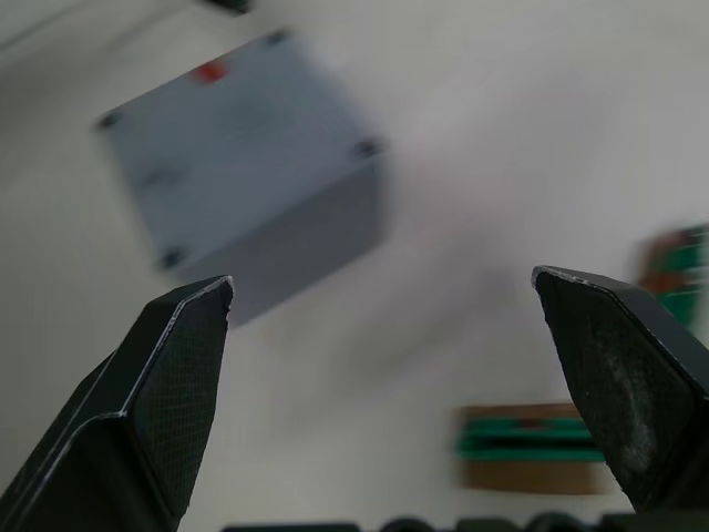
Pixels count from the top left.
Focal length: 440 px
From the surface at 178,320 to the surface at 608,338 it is 72 mm.
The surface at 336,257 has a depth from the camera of 162 mm.
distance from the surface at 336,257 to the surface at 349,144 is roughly 46 mm
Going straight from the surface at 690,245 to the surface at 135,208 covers 185 mm.
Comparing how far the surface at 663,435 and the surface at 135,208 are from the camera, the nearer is the surface at 663,435.
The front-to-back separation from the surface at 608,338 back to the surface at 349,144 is 59 mm.
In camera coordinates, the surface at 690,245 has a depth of 151 mm.
